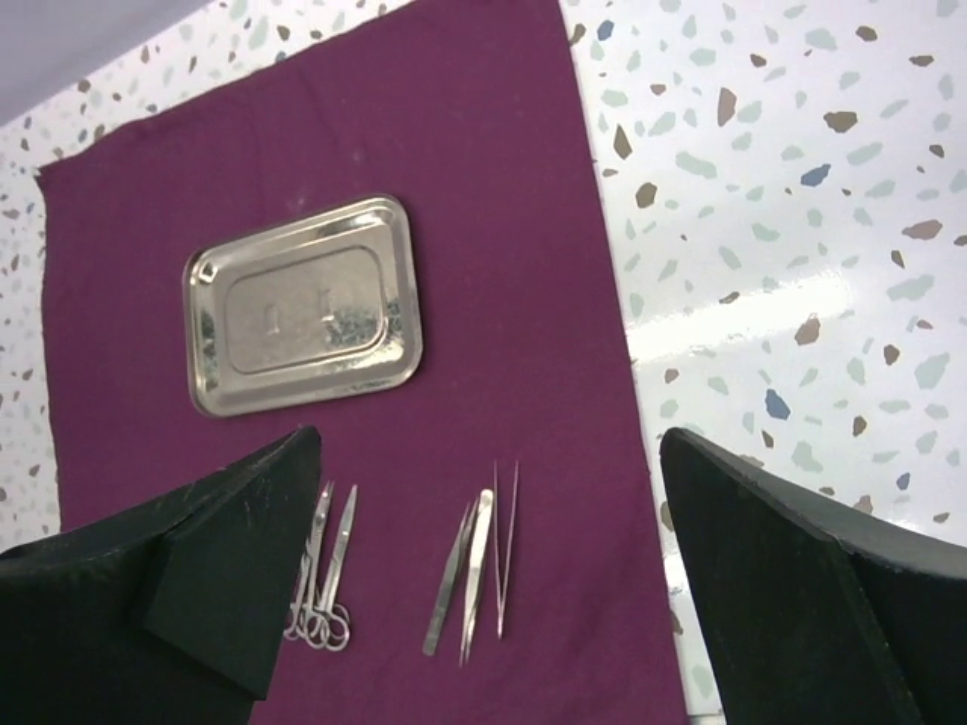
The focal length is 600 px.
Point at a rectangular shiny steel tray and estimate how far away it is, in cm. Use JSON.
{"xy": [304, 310], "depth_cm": 52.4}
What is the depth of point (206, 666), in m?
0.091
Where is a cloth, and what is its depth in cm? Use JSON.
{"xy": [441, 106], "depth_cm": 49.2}
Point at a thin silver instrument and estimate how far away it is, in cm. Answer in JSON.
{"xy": [458, 552], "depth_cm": 45.3}
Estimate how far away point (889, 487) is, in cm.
36.6
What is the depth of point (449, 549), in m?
0.463
